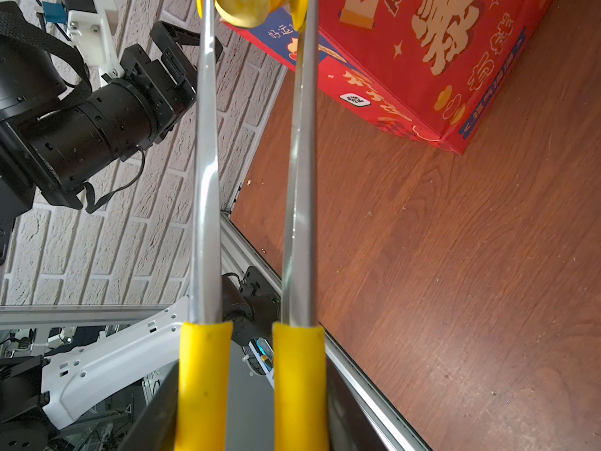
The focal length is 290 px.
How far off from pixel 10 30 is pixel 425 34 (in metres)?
0.298

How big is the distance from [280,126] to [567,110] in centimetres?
38.8

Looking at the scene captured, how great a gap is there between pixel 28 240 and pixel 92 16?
1.464 ft

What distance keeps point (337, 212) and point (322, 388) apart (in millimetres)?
382

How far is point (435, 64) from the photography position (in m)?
0.255

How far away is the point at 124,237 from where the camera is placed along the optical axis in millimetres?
591

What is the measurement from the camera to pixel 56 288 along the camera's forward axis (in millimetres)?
540

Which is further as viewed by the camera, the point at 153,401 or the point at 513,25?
the point at 513,25

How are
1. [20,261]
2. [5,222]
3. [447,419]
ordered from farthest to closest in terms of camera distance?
[20,261]
[447,419]
[5,222]

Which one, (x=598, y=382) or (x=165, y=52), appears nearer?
(x=165, y=52)

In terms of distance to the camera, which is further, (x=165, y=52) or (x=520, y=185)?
(x=520, y=185)

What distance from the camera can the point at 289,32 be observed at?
22.4 centimetres

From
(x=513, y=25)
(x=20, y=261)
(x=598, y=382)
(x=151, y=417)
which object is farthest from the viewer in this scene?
(x=20, y=261)

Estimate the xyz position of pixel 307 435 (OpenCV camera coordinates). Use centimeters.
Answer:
(0.1, 4.5, 6.9)

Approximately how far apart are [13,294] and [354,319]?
64.1 centimetres

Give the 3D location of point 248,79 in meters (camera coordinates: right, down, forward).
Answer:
(-0.125, -0.320, 0.651)

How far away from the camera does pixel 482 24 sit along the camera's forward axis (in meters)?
0.268

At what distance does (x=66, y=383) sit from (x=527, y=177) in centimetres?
54.4

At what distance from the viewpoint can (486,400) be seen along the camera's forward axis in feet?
1.018

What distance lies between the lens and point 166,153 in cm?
58.6

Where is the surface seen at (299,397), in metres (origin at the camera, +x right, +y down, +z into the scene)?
(-0.001, 0.038, 0.071)

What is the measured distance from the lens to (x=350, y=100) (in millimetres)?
310

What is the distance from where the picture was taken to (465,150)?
1.136ft
